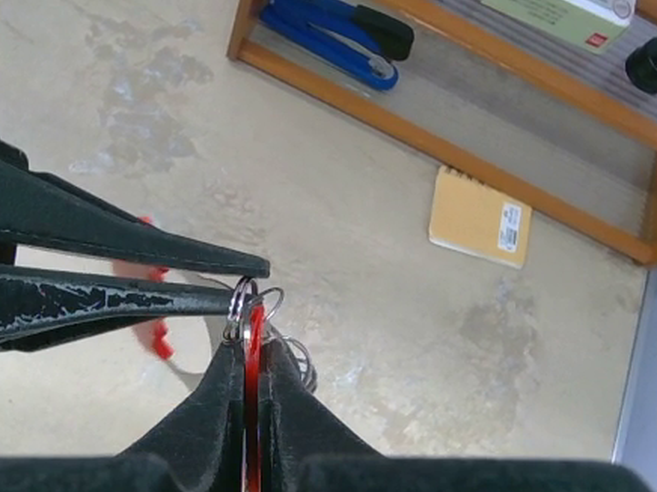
<question>Which of the yellow notepad or the blue stapler does not have the other one to its right, from the camera's view?</question>
<answer>the yellow notepad</answer>
<question>On a slide of this picture viewed from its reverse side, which way from the blue stapler is the yellow notepad, right or left?</question>
<answer>left</answer>
